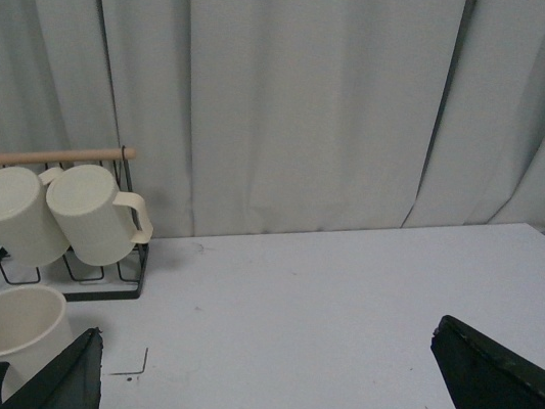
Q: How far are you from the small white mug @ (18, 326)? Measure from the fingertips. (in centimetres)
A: I'd put it at 37.0 centimeters.
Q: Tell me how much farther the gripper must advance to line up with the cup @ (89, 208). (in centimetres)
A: Close to 30.0 centimeters.
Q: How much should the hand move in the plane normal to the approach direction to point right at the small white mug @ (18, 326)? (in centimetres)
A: Go 20.6 centimeters left and 20.6 centimeters down.
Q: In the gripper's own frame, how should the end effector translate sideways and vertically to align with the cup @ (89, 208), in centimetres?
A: It's 14.1 centimeters left and 11.1 centimeters down in the gripper's frame.
